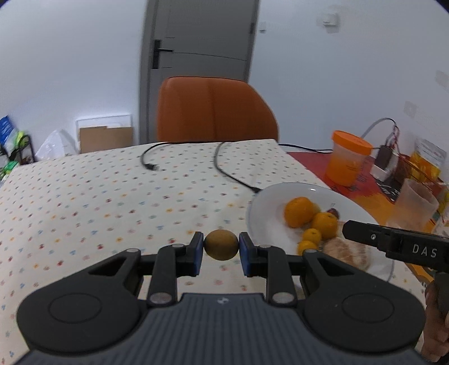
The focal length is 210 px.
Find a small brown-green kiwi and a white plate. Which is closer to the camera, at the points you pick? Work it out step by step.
Small brown-green kiwi: pixel (220, 242), depth: about 13.4 cm
White plate: pixel (267, 227), depth: about 25.1 cm
Depths: 13.4 < 25.1
Answer: small brown-green kiwi
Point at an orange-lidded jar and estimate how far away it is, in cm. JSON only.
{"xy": [351, 150], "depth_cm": 37.4}
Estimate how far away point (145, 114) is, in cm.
148.2
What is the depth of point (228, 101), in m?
0.67
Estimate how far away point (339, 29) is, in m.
0.70
